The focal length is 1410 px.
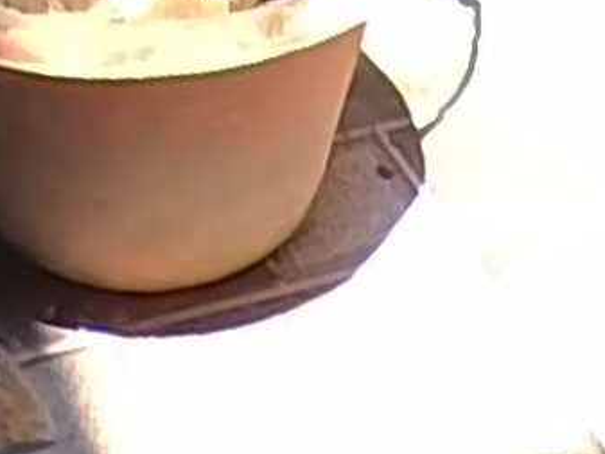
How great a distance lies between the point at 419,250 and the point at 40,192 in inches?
8.12

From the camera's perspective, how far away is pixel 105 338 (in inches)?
26.58

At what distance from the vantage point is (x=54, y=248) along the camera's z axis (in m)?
0.680

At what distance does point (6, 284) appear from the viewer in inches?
28.03

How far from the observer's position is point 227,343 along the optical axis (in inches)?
27.44

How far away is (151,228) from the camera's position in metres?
0.645

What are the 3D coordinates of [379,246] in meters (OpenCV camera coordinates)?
(0.039, 0.010, 0.729)

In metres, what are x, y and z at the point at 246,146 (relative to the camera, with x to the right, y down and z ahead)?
(-0.025, -0.035, 0.614)

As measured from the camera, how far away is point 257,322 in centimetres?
69.8

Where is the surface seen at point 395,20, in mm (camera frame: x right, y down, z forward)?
(55, -124, 845)

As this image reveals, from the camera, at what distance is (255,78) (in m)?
0.565

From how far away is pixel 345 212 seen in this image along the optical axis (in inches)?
29.93

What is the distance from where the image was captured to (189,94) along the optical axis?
1.832 ft
